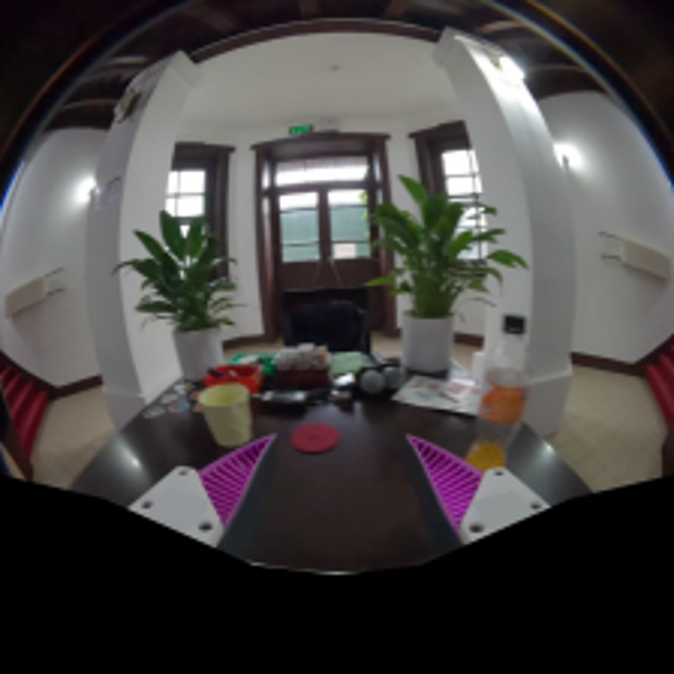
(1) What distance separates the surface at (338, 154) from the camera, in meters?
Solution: 4.103 m
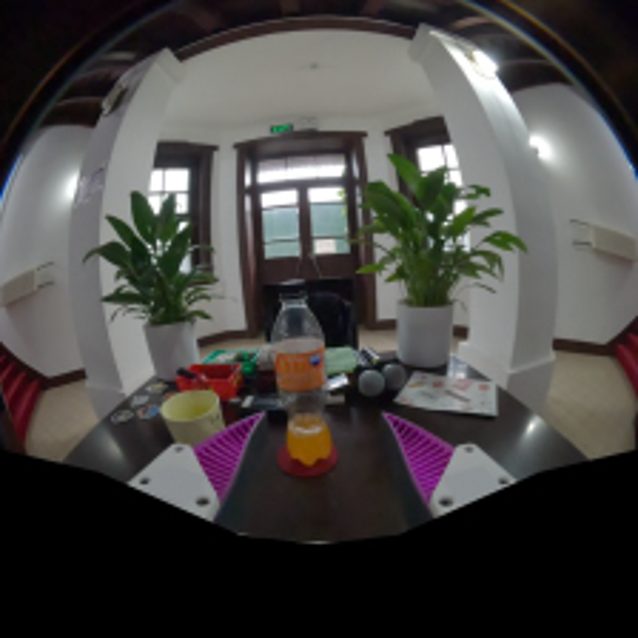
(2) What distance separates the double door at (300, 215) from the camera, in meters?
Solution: 4.168 m
